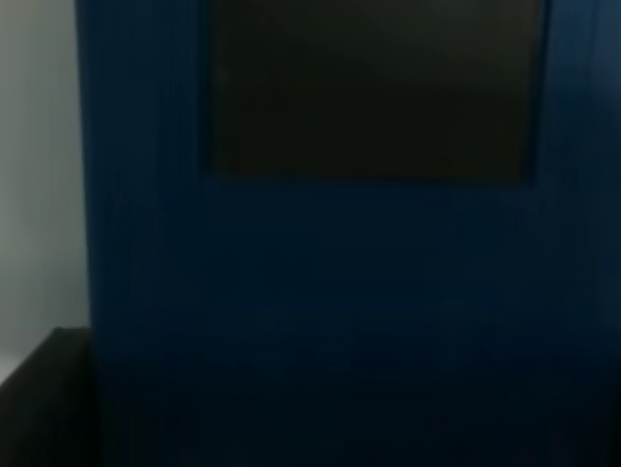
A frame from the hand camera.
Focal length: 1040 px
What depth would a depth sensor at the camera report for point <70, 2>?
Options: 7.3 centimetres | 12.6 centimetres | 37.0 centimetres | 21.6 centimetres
12.6 centimetres
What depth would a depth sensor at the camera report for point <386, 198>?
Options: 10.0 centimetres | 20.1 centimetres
10.0 centimetres
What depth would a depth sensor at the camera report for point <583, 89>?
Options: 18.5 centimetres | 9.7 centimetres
9.7 centimetres
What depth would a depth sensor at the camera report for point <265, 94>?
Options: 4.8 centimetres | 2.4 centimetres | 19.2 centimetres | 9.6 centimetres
9.6 centimetres
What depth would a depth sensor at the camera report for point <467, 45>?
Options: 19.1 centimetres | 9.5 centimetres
9.5 centimetres
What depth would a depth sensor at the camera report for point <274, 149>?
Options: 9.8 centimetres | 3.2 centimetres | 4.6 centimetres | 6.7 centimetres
9.8 centimetres
